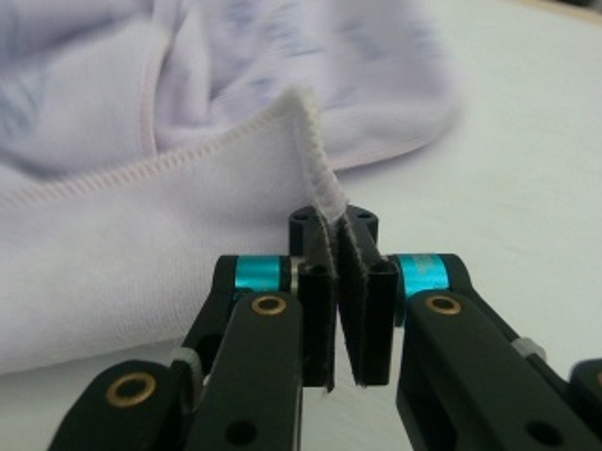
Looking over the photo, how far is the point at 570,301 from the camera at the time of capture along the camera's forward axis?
157mm

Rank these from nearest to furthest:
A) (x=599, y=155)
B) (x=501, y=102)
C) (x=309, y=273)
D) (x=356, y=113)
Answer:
(x=309, y=273) → (x=356, y=113) → (x=599, y=155) → (x=501, y=102)

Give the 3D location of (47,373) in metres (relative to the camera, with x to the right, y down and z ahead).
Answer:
(-0.079, 0.046, 0.124)

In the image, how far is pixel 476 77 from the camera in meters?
0.247

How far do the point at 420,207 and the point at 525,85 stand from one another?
0.419 feet

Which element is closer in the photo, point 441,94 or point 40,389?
point 40,389

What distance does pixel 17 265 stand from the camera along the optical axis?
0.101 meters

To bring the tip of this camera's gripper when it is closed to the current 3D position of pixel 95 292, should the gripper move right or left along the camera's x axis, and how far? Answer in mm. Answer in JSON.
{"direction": "left", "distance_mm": 58}

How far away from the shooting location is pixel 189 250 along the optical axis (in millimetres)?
120

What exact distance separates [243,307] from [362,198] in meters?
0.122

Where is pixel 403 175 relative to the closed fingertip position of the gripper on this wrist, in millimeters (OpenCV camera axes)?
(42, -30, 79)

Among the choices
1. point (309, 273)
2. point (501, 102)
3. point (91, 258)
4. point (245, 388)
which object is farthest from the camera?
point (501, 102)

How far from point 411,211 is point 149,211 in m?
0.109

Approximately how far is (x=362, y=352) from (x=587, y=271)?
0.438 ft

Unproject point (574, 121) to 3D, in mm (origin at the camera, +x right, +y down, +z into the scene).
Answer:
(149, -57, 227)

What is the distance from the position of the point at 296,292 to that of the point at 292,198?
4.7 centimetres

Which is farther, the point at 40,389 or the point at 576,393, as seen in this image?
the point at 40,389

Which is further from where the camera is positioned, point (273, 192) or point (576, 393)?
point (273, 192)

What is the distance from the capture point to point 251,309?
0.223ft

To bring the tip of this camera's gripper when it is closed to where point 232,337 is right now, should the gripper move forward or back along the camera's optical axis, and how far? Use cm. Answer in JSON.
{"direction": "back", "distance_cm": 5.2}

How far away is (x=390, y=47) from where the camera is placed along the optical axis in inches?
7.96

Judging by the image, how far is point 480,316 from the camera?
0.067 metres

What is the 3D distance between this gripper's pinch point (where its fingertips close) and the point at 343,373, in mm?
39

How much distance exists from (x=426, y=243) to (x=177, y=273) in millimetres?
102

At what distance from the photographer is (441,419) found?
2.61 inches

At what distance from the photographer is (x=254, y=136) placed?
0.402 ft

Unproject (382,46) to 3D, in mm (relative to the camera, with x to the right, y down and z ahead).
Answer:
(40, -89, 204)
